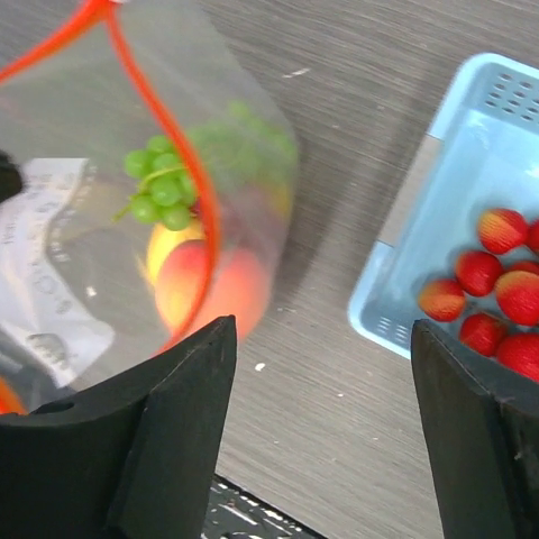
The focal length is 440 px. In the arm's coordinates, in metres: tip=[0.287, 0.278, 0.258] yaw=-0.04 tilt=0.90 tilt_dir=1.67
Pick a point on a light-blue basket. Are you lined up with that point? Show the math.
Light-blue basket: at (532, 143)
Where the gripper would land, going straight down: (364, 303)
Offset right in the picture: about 0.132 m
Offset up in the picture: about 0.129 m
Picture right, in the arm's axes = (cos(yaw), sin(yaw)) = (cos(-0.04), sin(-0.04)) = (0.999, -0.040)
Picture up, in the arm's axes = (-sin(yaw), cos(yaw)) = (0.040, 0.999)
Move = offset right * picture right + offset up * picture up = 0.132 * (0.999, -0.040) + 0.129 * (0.040, 0.999) = (0.137, 0.124) m
New position = tip + move = (0.287, 0.278) + (0.137, 0.124) = (0.424, 0.402) m
Distance to move = sqrt(0.137^2 + 0.124^2) = 0.185 m
Lined up (within 0.02 m)? 0.185 >= 0.02, so no
